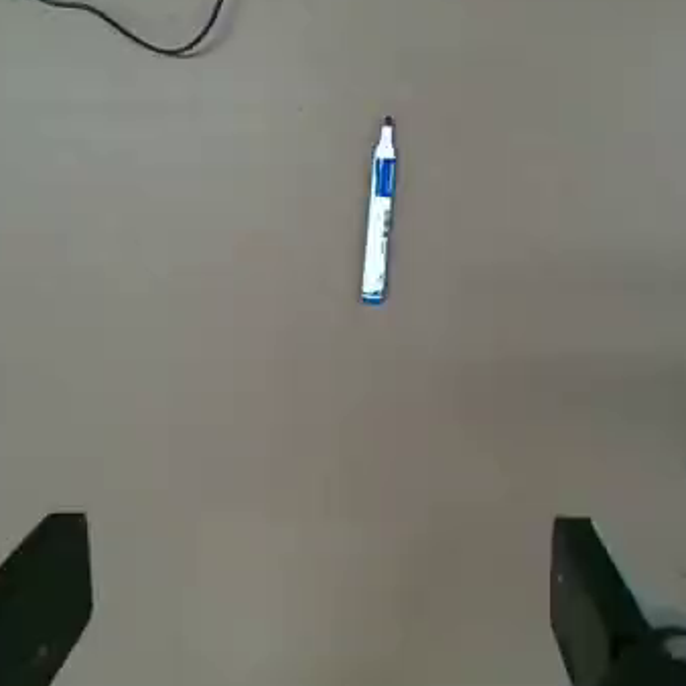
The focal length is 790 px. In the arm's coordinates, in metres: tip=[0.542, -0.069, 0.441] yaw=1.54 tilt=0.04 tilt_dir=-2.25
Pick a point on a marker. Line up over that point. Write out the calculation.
Marker: pixel (384, 155)
Spot straight below the gripper: (383, 280)
Gap right in the picture ≈ 0.002 m
Gap up in the picture ≈ 0.093 m
Picture right, in the arm's axes = (cos(yaw), sin(yaw)) = (cos(1.54), sin(1.54)) = (0.031, 1.000)
Picture up, in the arm's axes = (-sin(yaw), cos(yaw)) = (-1.000, 0.031)
Move = gap right × picture right + gap up × picture up = 0.002 × (0.031, 1.000) + 0.093 × (-1.000, 0.031) = (-0.093, 0.005) m
Goal = tip + move = (0.542, -0.069) + (-0.093, 0.005) = (0.449, -0.064) m
Length of the move = √((-0.093)² + 0.005²) = 0.093 m
Lined up already (within 0.02 m)? 0.093 ≥ 0.02, so no
